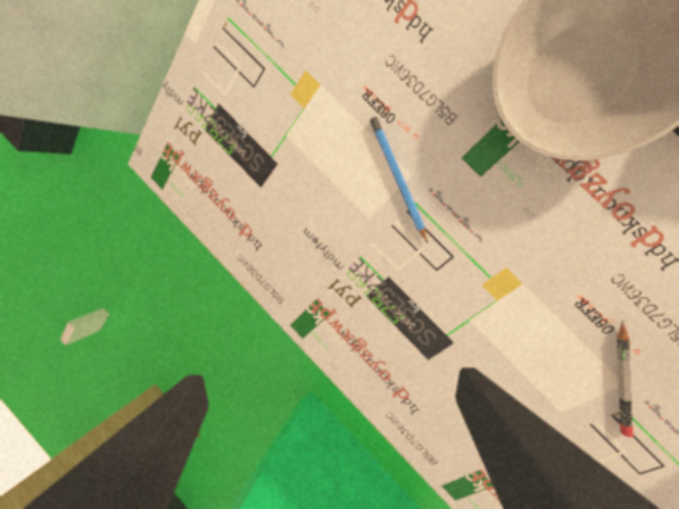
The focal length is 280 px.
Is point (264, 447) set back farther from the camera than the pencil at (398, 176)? Yep.
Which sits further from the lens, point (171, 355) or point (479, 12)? Point (171, 355).
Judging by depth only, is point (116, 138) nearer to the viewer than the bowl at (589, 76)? Nope.
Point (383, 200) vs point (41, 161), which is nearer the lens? Point (383, 200).
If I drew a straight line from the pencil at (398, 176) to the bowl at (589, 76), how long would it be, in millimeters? ~161 mm.
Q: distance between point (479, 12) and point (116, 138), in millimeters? ~1832 mm.
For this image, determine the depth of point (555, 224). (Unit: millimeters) ~255 mm.
